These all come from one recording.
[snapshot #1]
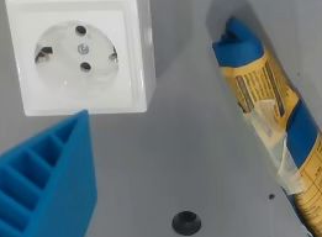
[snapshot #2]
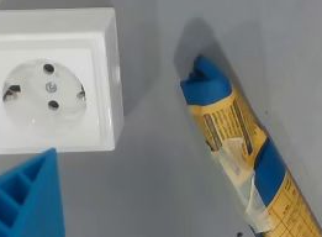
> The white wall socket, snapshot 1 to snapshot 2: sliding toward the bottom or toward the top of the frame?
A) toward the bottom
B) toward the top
A) toward the bottom
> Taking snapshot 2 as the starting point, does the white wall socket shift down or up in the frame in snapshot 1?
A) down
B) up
B) up
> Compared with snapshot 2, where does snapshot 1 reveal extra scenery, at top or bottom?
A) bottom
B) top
A) bottom
